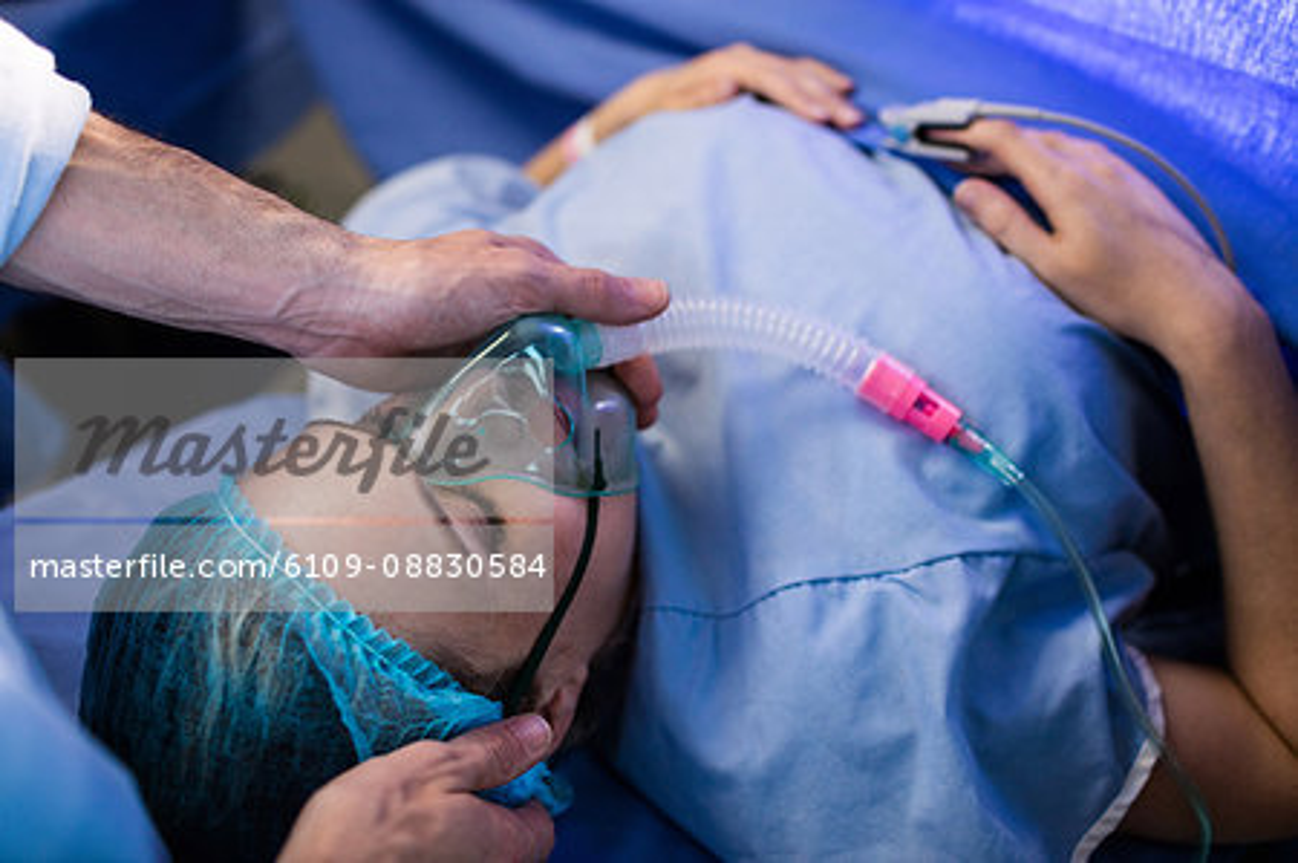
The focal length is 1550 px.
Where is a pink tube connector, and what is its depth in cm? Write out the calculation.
Position in the image: (907, 399)
Edges: (866, 370), (953, 428)
Span in the image = sqrt((953 - 866)^2 + (428 - 370)^2) = 105 px
Actual span ≈ 4.3 cm
Depth = focal length * actual span / span in the image = 1550 * 4.3 / 105 = 63.5 cm
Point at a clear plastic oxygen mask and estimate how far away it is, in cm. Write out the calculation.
Position in the image: (529, 414)
Edges: (411, 405), (633, 422)
Span in the image = sqrt((633 - 411)^2 + (422 - 405)^2) = 223 px
Actual span ≈ 8.6 cm
Depth = focal length * actual span / span in the image = 1550 * 8.6 / 223 = 59.8 cm
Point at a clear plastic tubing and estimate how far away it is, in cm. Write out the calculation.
Position in the image: (788, 347)
Edges: (595, 327), (959, 411)
Span in the image = sqrt((959 - 595)^2 + (411 - 327)^2) = 374 px
Actual span ≈ 15.7 cm
Depth = focal length * actual span / span in the image = 1550 * 15.7 / 374 = 65.1 cm
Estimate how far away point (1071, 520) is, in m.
0.65
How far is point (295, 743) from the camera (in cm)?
58.0
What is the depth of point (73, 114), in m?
0.59
